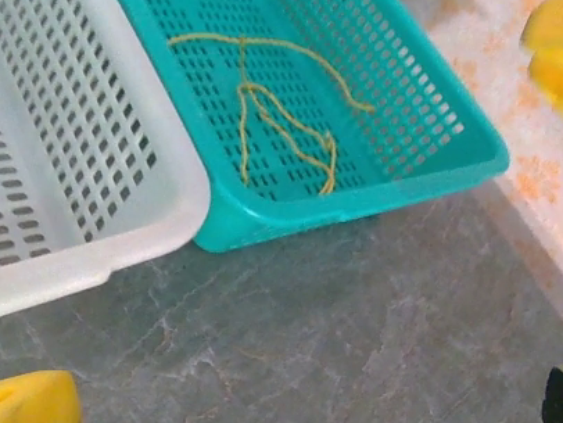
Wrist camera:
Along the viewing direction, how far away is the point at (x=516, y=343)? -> Its depth is about 18.0 in.
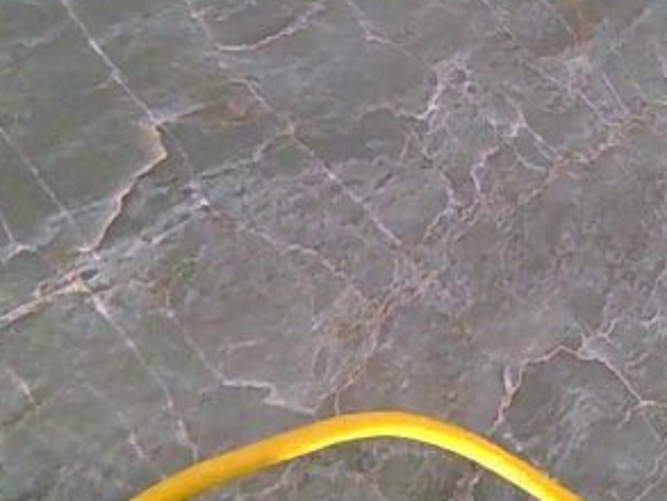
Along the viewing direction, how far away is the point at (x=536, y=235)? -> Its depth is about 5.4 in.
